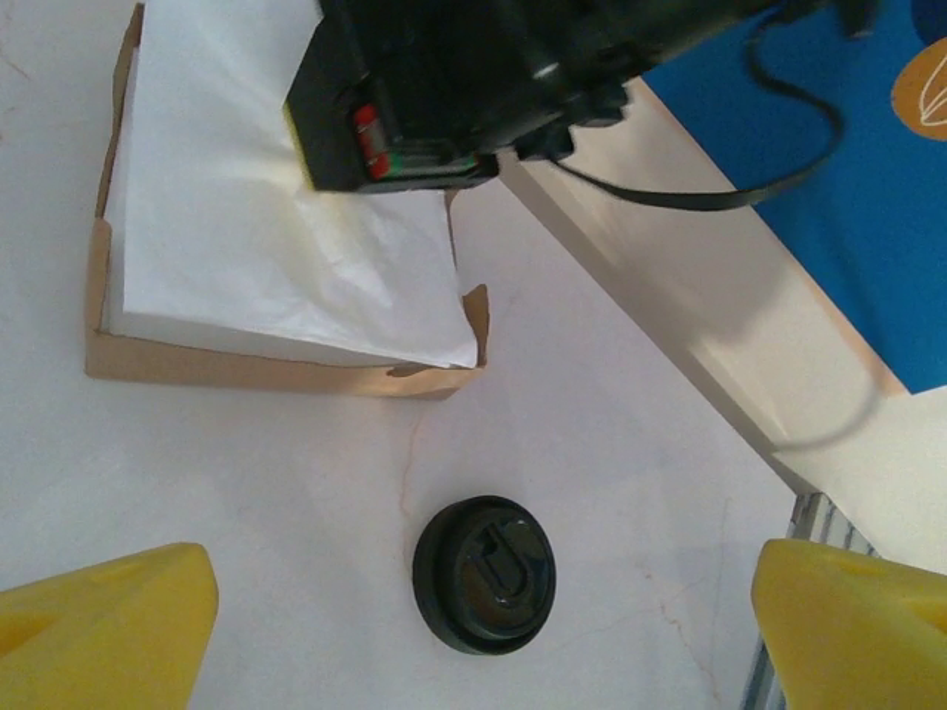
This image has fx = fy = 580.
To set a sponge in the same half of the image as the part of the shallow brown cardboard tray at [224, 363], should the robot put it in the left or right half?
left
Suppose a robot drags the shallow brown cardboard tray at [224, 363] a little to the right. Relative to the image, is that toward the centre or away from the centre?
toward the centre
